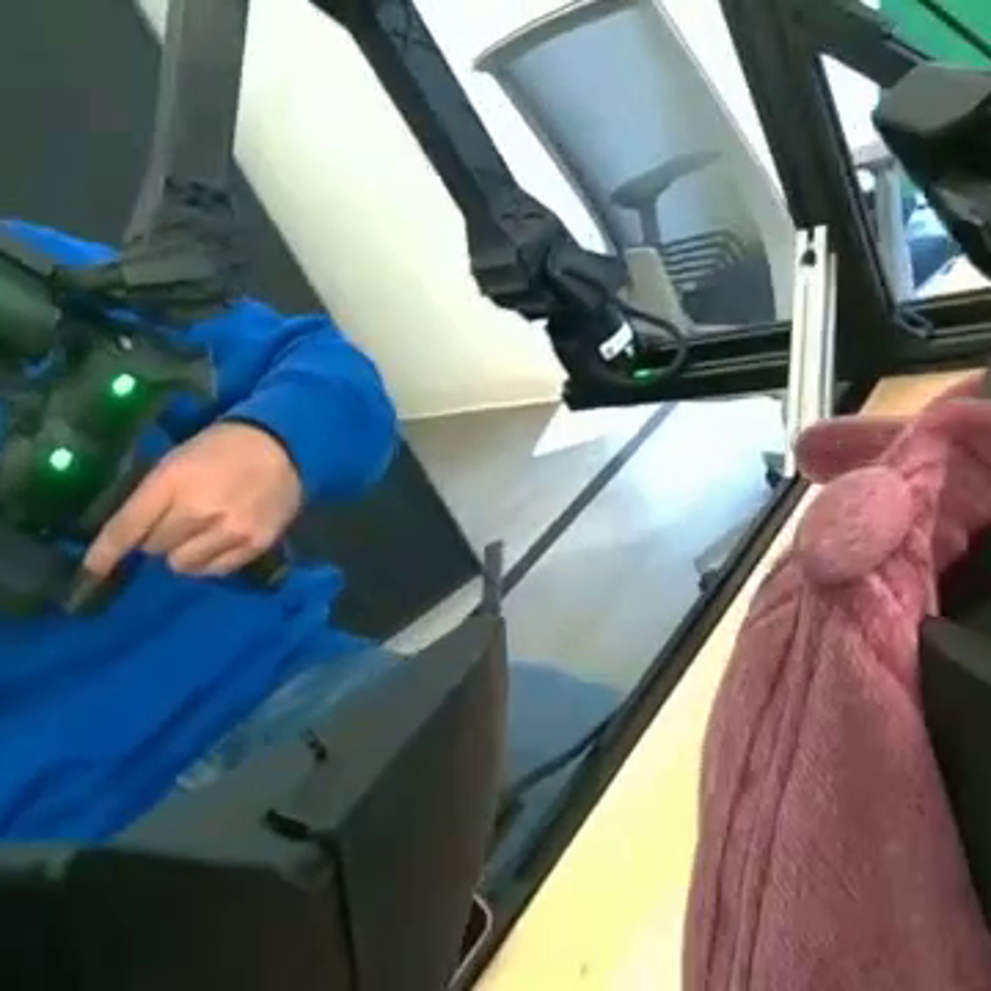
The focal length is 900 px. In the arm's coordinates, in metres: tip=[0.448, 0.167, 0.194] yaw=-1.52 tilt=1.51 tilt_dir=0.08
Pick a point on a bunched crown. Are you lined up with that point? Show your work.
Bunched crown: at (824, 686)
Going straight down, the gripper lands at: (734, 686)
Error right in the picture ≈ 0.011 m
Error up in the picture ≈ -0.008 m
Picture right, in the arm's axes = (cos(yaw), sin(yaw)) = (cos(-1.52), sin(-1.52)) = (0.051, -0.999)
Picture up, in the arm's axes = (-sin(yaw), cos(yaw)) = (0.999, 0.051)
Move = error right · picture right + error up · picture up = 0.011 · (0.051, -0.999) + (-0.008) · (0.999, 0.051) = (-0.007, -0.011) m
Target = tip + move = (0.448, 0.167) + (-0.007, -0.011) = (0.441, 0.156) m
Distance to move = √((-0.007)² + (-0.011)²) = 0.013 m
Lined up (within 0.02 m)? 0.013 < 0.02, so yes
